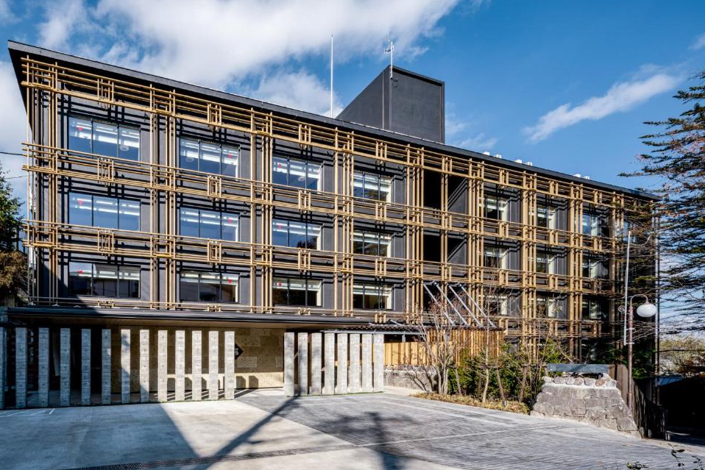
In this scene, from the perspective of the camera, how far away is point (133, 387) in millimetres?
24231

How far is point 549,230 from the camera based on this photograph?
121 feet

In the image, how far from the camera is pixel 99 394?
2261cm

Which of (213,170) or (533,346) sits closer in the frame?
(533,346)

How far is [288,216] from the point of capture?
1104 inches

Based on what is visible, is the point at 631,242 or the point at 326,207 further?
the point at 631,242

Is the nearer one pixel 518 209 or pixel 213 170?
pixel 213 170

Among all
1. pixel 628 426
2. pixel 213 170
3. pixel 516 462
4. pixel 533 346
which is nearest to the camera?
pixel 516 462

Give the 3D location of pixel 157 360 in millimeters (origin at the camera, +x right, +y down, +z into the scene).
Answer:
(-9709, 6213, 25498)

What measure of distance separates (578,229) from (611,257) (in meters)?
4.24

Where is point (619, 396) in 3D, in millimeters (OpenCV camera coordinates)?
(7983, 4844, 15593)

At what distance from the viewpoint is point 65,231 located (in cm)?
2247

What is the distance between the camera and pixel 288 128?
28366 millimetres

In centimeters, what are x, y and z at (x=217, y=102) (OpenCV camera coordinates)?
(-695, -682, 2634)

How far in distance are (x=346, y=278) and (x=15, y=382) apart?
16.1 m

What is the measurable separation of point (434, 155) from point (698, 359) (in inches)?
696

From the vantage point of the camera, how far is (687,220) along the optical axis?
26250mm

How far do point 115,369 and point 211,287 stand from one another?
5828mm

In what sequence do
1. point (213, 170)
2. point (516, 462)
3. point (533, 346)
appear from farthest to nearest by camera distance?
1. point (213, 170)
2. point (533, 346)
3. point (516, 462)

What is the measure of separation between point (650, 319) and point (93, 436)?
38.5m

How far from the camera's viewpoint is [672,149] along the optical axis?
2570cm

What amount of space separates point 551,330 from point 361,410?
20.4 meters

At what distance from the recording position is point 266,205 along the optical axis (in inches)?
1066
